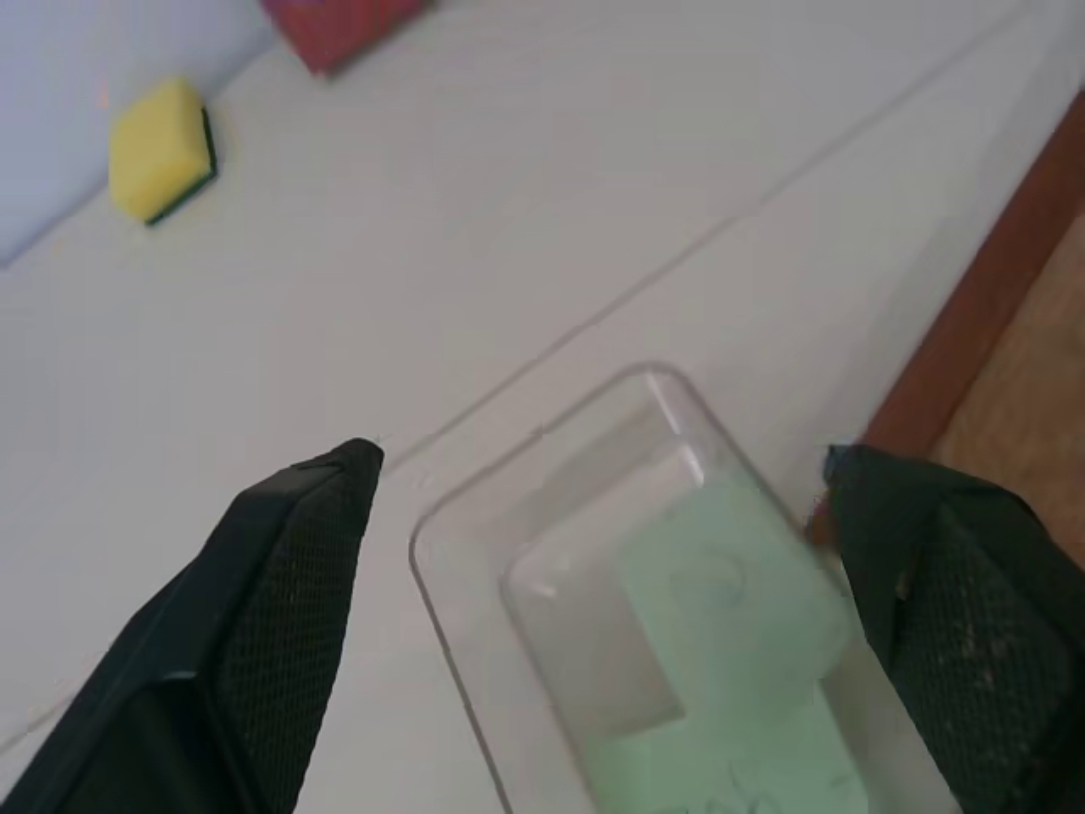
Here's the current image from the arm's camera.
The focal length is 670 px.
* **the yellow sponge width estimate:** 0.086 metres.
